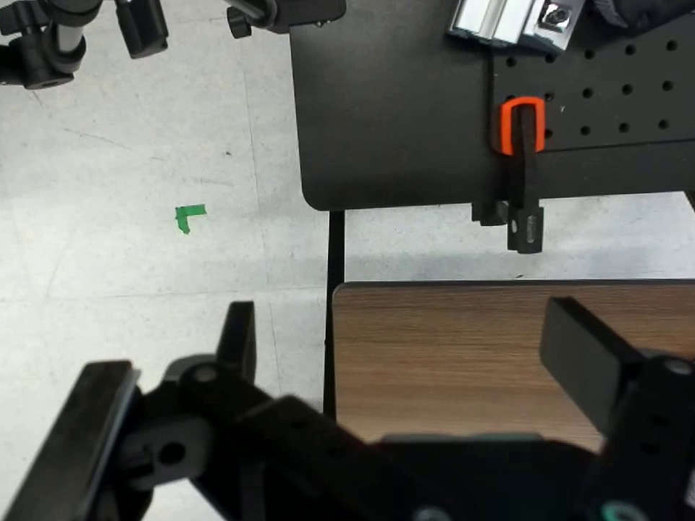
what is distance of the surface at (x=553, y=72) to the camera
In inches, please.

14.8 inches

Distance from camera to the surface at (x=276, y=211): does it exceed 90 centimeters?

yes

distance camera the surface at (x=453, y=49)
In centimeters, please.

39.6 centimeters

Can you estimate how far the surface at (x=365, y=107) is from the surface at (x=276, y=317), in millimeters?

989 millimeters

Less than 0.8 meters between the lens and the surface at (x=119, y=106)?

no

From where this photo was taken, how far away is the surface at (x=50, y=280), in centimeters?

134.2 centimeters

